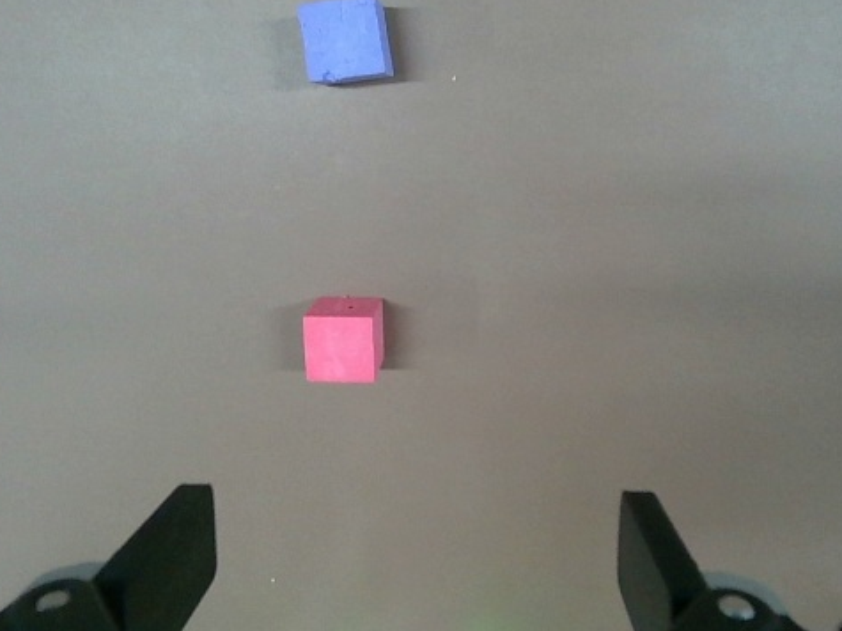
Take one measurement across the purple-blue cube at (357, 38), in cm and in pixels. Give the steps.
Physical span ≈ 6.3 cm
Edge pixels: (306, 46), (387, 34)
Span in pixels = √((387 - 306)² + (46 - 34)²) = 82 px
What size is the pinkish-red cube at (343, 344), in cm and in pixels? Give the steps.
Physical span ≈ 7.4 cm
Edge pixels: (343, 298), (343, 381)
Span in pixels = 381 - 298 = 83 px
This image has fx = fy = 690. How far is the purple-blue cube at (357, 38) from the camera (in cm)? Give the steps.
Distance = focal length · physical span / span in pixels = 690 · 6.3 / 82 = 53.0 cm
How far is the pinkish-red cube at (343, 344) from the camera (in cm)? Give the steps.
Distance = focal length · physical span / span in pixels = 690 · 7.4 / 83 = 61.5 cm
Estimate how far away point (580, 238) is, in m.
0.616
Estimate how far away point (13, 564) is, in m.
0.703
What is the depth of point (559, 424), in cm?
65.6
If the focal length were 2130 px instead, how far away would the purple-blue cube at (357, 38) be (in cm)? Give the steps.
Distance = focal length · physical span / span in pixels = 2130 · 6.3 / 82 = 163.6 cm
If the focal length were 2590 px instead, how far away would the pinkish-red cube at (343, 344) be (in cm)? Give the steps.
Distance = focal length · physical span / span in pixels = 2590 · 7.4 / 83 = 230.9 cm
